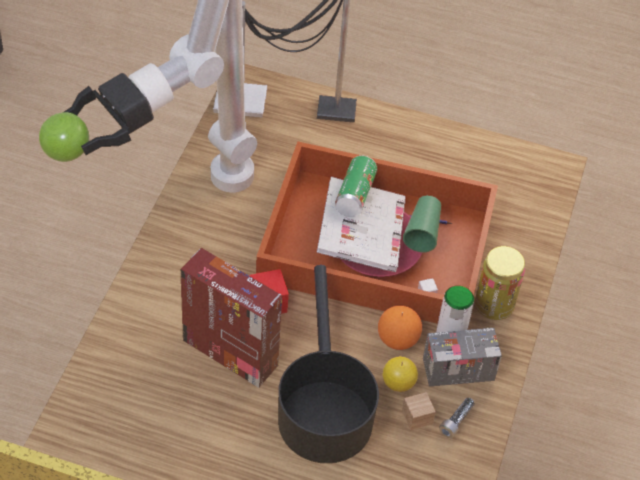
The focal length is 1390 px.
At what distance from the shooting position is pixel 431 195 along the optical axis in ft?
8.94

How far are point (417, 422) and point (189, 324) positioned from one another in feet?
1.42

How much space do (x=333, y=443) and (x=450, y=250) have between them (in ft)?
1.74

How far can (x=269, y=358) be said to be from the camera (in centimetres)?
241.0

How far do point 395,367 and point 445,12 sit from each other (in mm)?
1946

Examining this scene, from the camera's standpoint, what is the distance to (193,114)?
3.81 m

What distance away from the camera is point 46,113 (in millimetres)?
3777

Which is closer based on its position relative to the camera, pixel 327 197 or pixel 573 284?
pixel 327 197

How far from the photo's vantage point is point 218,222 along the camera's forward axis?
267.3 cm

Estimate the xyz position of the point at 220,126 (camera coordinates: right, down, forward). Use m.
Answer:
(-0.188, -0.214, 2.612)

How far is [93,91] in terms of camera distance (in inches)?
93.54

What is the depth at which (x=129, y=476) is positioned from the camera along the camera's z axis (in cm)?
231.7

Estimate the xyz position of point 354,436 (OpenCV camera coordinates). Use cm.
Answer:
(5.7, 32.7, 230.4)

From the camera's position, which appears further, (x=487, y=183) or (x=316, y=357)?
(x=487, y=183)

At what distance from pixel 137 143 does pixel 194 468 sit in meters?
1.56

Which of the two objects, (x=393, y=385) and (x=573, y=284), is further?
(x=573, y=284)

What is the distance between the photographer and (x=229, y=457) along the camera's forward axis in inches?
92.54
